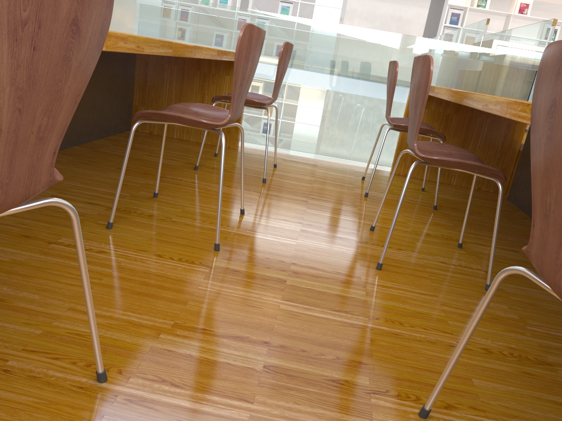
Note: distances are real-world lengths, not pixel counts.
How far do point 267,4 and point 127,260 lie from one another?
10.3 m

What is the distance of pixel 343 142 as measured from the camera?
10.8 ft

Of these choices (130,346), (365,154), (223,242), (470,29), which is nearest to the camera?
(130,346)

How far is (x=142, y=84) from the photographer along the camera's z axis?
10.3 ft

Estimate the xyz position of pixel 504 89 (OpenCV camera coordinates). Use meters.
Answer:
(1.44, -0.78, 3.13)

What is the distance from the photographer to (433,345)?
1.21 meters

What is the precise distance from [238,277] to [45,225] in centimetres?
65

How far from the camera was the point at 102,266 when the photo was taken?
1.32 metres

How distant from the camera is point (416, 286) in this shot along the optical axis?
60.5 inches

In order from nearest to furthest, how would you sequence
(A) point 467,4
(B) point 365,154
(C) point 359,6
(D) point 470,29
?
1. (B) point 365,154
2. (D) point 470,29
3. (A) point 467,4
4. (C) point 359,6

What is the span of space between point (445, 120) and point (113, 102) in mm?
2072

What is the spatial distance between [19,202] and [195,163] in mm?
2038

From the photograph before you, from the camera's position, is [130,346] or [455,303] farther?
[455,303]

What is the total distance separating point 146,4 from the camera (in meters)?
3.08

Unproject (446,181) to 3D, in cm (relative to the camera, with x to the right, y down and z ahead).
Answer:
(110, -20, 323)

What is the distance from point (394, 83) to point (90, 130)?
5.42 feet

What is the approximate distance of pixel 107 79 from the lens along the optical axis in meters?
2.78

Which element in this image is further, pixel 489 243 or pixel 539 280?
pixel 489 243

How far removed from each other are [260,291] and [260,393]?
16.7 inches

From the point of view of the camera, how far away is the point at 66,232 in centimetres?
150

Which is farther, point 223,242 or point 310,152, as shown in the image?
point 310,152

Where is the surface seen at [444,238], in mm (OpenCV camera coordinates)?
(696, 118, 2074)

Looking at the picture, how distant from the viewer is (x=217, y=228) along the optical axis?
5.05ft
